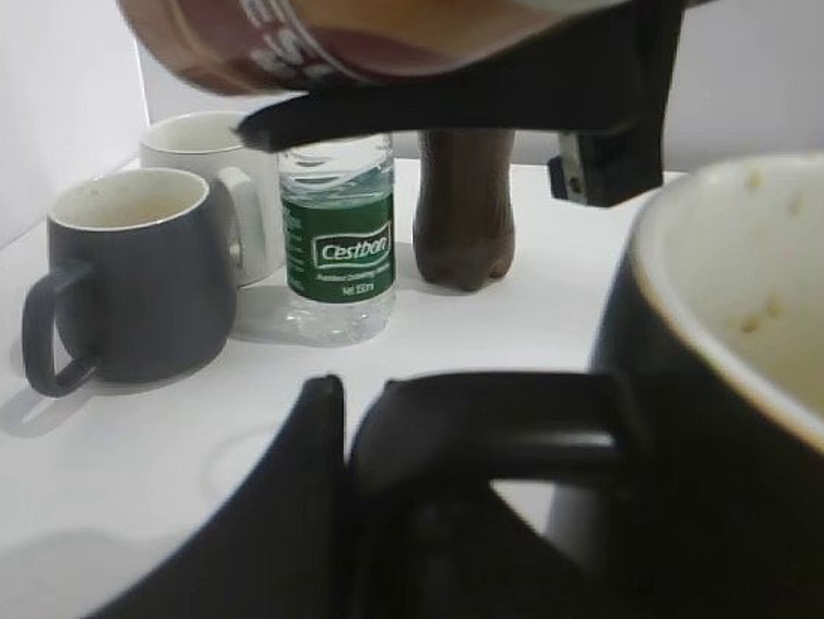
**Across, is the green label bigger than 10 centimeters?**
Nope.

**How wide is the cup located at (x=138, y=289) where the fingers would close on it? Answer in a sentence.**
To fit around the cup located at (x=138, y=289), the fingers should spread 9.8 centimeters.

**Report the point-to-point distance between the cup located at (x=138, y=289) and the green label located at (x=338, y=247). Answer in a sentence.**
The vector from the cup located at (x=138, y=289) to the green label located at (x=338, y=247) has a length of 9.6 centimeters.

**Depth of the green label from the viewer? Answer in a sentence.**
In camera coordinates, the green label has a depth of 36.1 centimeters.

